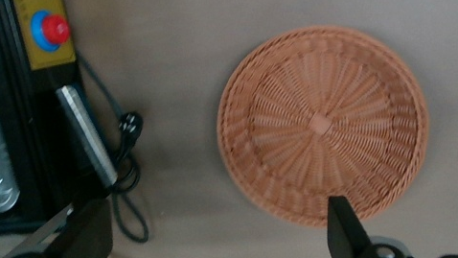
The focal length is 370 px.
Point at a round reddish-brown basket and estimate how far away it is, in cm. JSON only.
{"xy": [322, 116], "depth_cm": 55.5}
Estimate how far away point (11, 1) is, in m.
0.46
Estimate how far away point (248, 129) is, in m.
0.57
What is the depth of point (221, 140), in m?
0.53
